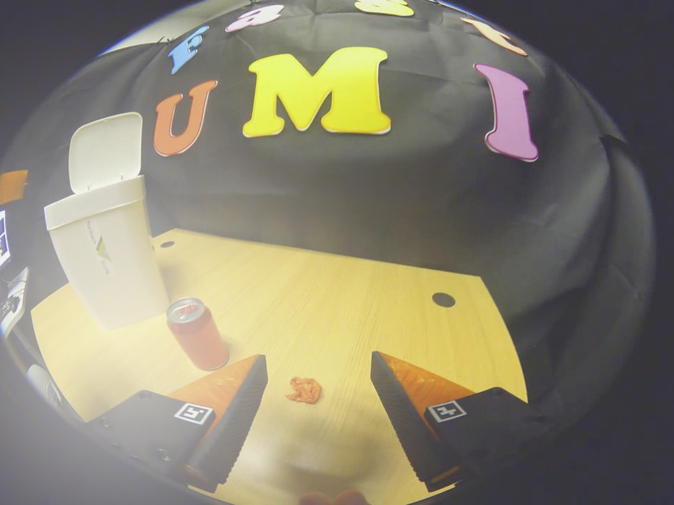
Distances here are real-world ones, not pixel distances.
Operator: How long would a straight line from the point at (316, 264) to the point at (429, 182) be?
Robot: 343 millimeters.
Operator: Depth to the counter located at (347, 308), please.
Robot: 401 millimeters.
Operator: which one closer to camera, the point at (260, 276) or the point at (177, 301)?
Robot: The point at (177, 301).
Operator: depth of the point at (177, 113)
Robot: 442 millimeters.
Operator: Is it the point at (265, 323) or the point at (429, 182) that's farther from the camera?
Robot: The point at (429, 182).
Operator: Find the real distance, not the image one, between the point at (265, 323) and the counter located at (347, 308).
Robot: 151 millimeters.
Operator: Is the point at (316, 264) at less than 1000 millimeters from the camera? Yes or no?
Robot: Yes.
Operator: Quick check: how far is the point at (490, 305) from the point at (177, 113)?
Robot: 1069 millimeters.
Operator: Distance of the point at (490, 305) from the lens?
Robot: 408 millimeters.
